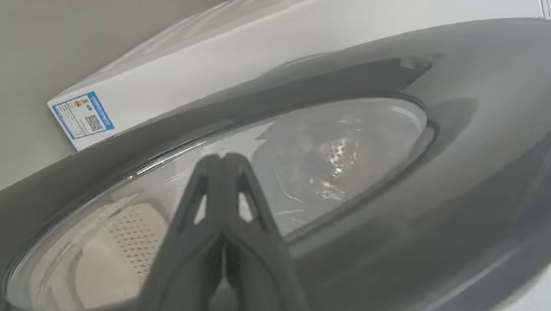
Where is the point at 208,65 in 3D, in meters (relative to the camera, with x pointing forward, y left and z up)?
(0.510, 0.081, 0.110)

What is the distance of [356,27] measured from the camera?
16.60 inches

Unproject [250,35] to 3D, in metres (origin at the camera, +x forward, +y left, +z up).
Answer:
(0.462, 0.027, 0.134)

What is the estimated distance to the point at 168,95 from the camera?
56.2cm

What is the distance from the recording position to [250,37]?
0.465 meters

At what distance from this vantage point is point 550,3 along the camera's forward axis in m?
0.363

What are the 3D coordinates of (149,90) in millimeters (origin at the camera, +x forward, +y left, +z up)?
(568, 173, 88)

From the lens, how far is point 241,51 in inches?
18.84

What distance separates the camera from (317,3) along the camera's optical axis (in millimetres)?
418

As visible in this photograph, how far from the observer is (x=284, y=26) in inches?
17.47

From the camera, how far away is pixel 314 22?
431 mm

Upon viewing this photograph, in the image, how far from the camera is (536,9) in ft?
1.210
